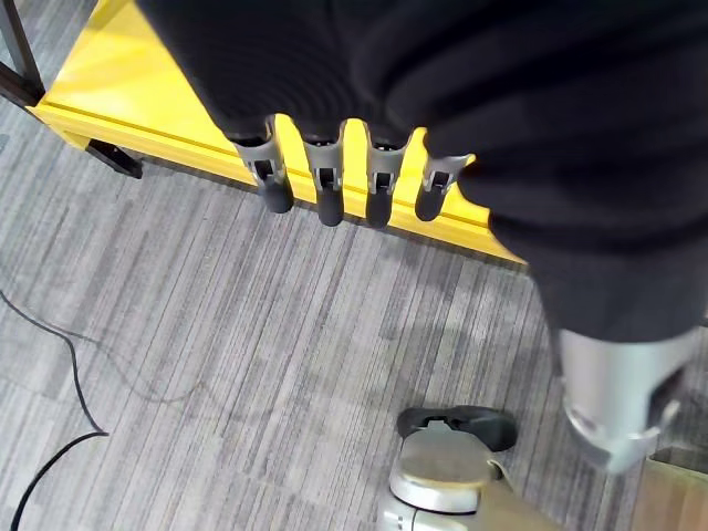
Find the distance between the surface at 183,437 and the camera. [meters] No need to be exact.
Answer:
0.60
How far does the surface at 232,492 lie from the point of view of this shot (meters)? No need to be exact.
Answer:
0.58
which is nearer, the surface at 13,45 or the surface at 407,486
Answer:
surface at 407,486
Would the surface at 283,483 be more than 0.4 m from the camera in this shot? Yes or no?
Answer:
Yes.
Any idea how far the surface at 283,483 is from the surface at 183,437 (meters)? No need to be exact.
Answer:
0.19
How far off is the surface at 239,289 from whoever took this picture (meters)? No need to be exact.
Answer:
0.63
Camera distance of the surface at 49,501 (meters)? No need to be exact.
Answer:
0.61
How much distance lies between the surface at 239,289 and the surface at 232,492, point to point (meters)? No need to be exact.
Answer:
0.34
